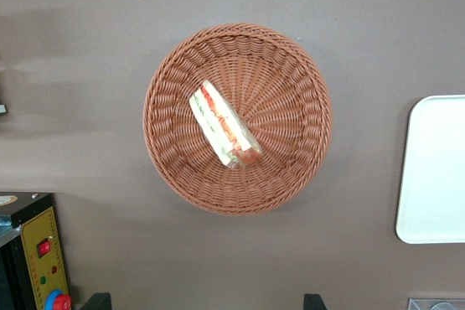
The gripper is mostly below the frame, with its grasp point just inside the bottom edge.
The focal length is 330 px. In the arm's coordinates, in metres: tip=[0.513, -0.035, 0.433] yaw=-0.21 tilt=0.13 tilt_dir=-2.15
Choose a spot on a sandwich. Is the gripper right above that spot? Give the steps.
Sandwich: pixel (224, 126)
Where the gripper would land: (237, 155)
Offset right in the picture ~ -0.013 m
Offset up in the picture ~ 0.057 m
Picture right, in the arm's axes = (cos(yaw), sin(yaw)) = (cos(-0.21), sin(-0.21)) = (0.978, -0.208)
Picture up, in the arm's axes = (-sin(yaw), cos(yaw)) = (0.208, 0.978)
Move = offset right * picture right + offset up * picture up = -0.013 * (0.978, -0.208) + 0.057 * (0.208, 0.978) = (-0.001, 0.058) m
Goal = tip + move = (0.513, -0.035) + (-0.001, 0.058) = (0.512, 0.023) m
Length of the move = sqrt((-0.001)**2 + 0.058**2) = 0.058 m
Lined up (within 0.02 m)? 0.058 >= 0.02, so no
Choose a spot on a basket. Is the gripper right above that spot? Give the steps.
Basket: pixel (291, 169)
Where the gripper would land: (237, 155)
Offset right in the picture ~ 0.093 m
Offset up in the picture ~ -0.021 m
Picture right, in the arm's axes = (cos(yaw), sin(yaw)) = (cos(-0.21), sin(-0.21)) = (0.978, -0.208)
Picture up, in the arm's axes = (-sin(yaw), cos(yaw)) = (0.208, 0.978)
Move = offset right * picture right + offset up * picture up = 0.093 * (0.978, -0.208) + (-0.021) * (0.208, 0.978) = (0.087, -0.040) m
Goal = tip + move = (0.513, -0.035) + (0.087, -0.040) = (0.600, -0.075) m
Length of the move = sqrt(0.087**2 + (-0.040)**2) = 0.096 m
Lined up (within 0.02 m)? 0.096 >= 0.02, so no
